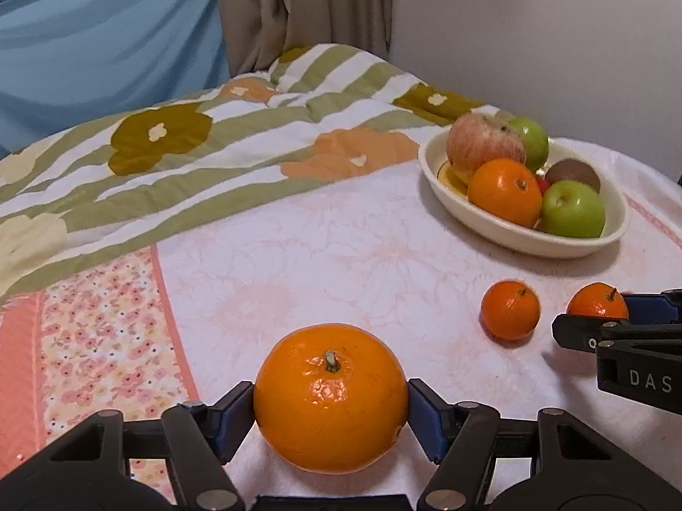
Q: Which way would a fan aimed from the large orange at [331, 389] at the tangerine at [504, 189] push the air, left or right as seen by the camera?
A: Right.
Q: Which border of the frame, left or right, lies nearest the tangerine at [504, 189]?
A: Right.
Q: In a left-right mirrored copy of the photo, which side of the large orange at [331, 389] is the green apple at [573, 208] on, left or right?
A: Left.
